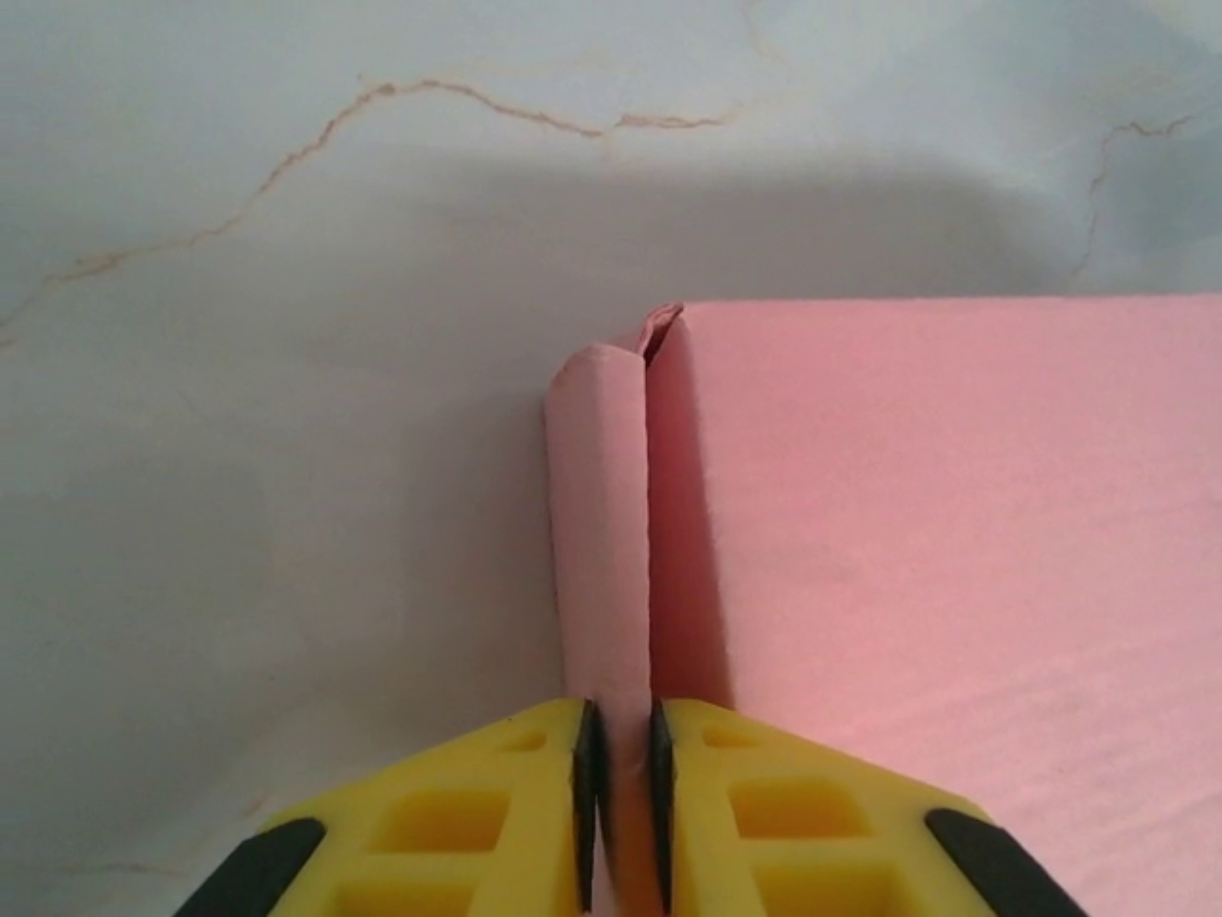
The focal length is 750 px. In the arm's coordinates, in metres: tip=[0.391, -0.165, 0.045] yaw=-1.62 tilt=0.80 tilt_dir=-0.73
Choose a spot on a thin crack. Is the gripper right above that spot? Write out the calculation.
Thin crack: pixel (96, 266)
Going straight down, the gripper lands at: (624, 737)
Error right in the picture ≈ -0.060 m
Error up in the picture ≈ 0.059 m
Picture right, in the arm's axes = (cos(yaw), sin(yaw)) = (cos(-1.62), sin(-1.62)) = (-0.049, -0.999)
Picture up, in the arm's axes = (-sin(yaw), cos(yaw)) = (0.999, -0.049)
Move = error right * picture right + error up * picture up = -0.060 * (-0.049, -0.999) + 0.059 * (0.999, -0.049) = (0.062, 0.057) m
Target = tip + move = (0.391, -0.165) + (0.062, 0.057) = (0.453, -0.108) m
Distance to move = sqrt(0.062^2 + 0.057^2) = 0.084 m
Lined up (within 0.02 m)? 0.084 >= 0.02, so no
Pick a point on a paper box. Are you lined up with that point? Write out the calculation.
Paper box: pixel (913, 533)
Going straight down, the gripper lands at: (624, 737)
Error right in the picture ≈ 0.044 m
Error up in the picture ≈ 0.025 m
Picture right, in the arm's axes = (cos(yaw), sin(yaw)) = (cos(-1.62), sin(-1.62)) = (-0.049, -0.999)
Picture up, in the arm's axes = (-sin(yaw), cos(yaw)) = (0.999, -0.049)
Move = error right * picture right + error up * picture up = 0.044 * (-0.049, -0.999) + 0.025 * (0.999, -0.049) = (0.023, -0.045) m
Target = tip + move = (0.391, -0.165) + (0.023, -0.045) = (0.414, -0.210) m
Distance to move = sqrt(0.023^2 + (-0.045)^2) = 0.051 m
Lined up (within 0.02 m)? 0.051 >= 0.02, so no
